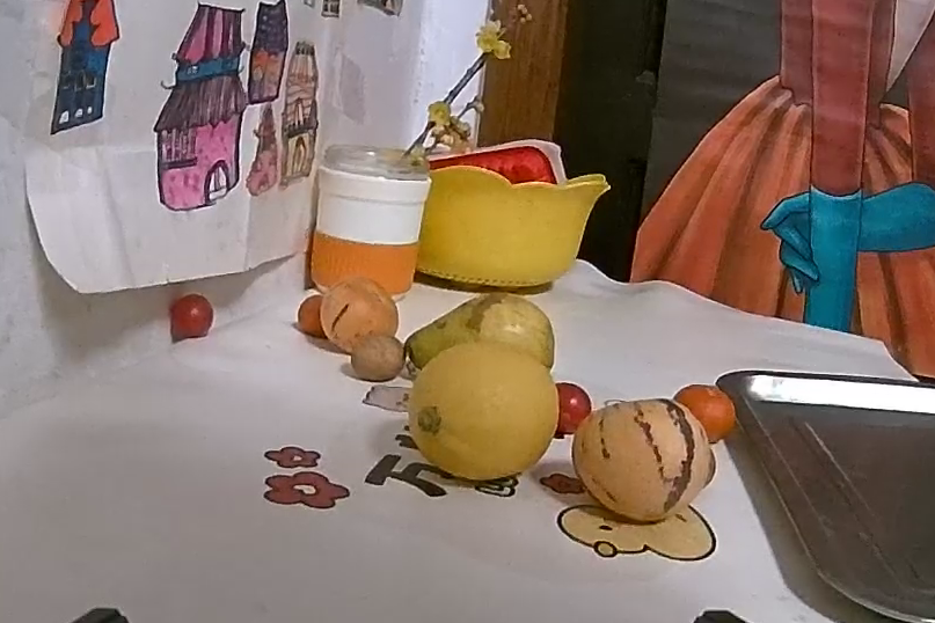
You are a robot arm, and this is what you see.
(1) For an observer opposite the camera and looking at it, does the orange-and-white cup located at x=373, y=199 appear to the left of the cherry tomato located at x=192, y=314?
Options: yes | no
Solution: yes
(2) In standard pixel coordinates, does the cherry tomato located at x=192, y=314 have a smaller x-coordinate than the orange-and-white cup located at x=373, y=199?
Options: no | yes
Solution: yes
